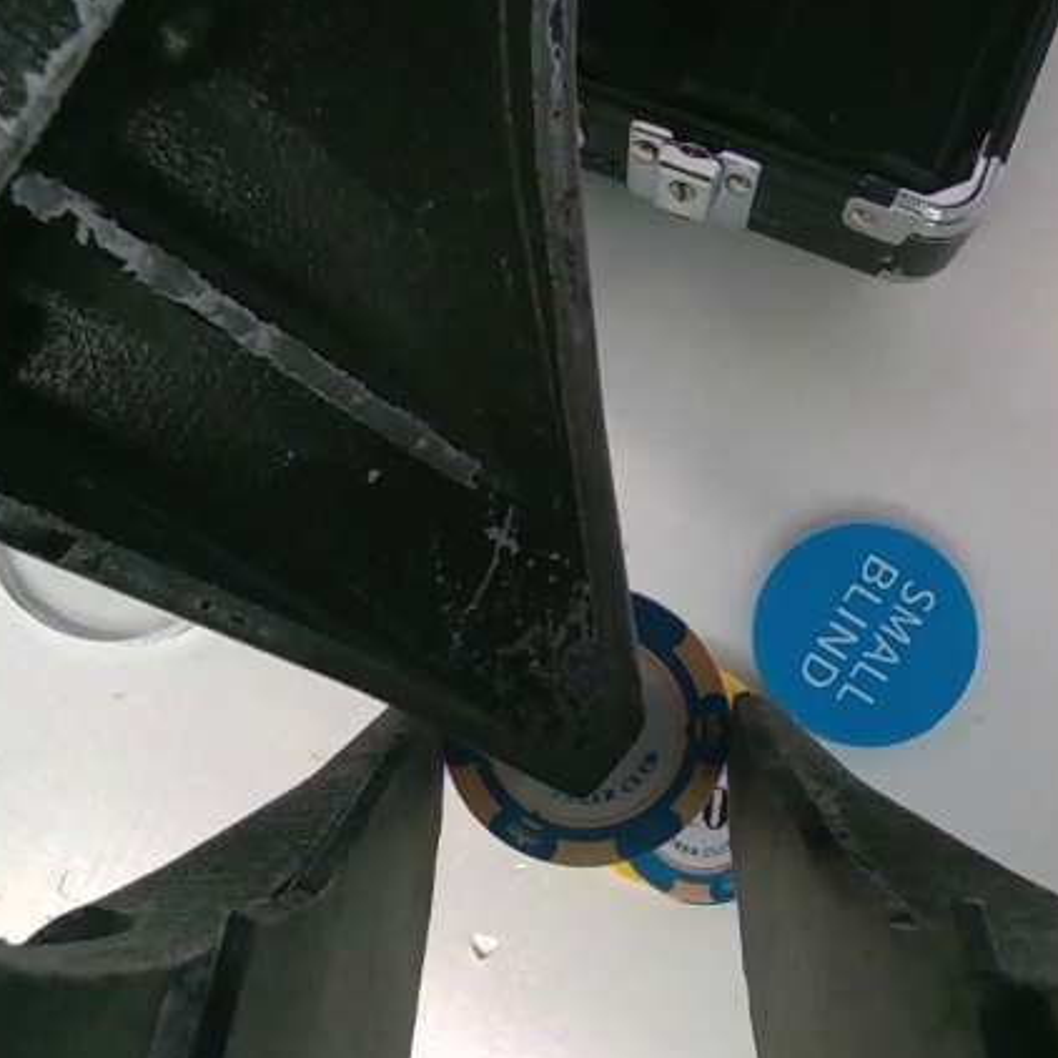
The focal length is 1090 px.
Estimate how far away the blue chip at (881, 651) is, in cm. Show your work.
Real size ≈ 4.9 cm
Edges: (785, 555), (943, 713)
Size in the image = sqrt((943 - 785)^2 + (713 - 555)^2) = 223 px
Distance = focal length * real size / size in the image = 1090 * 4.9 / 223 = 24.0 cm
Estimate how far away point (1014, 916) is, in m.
0.076
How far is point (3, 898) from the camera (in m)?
0.242
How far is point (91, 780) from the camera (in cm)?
24.5
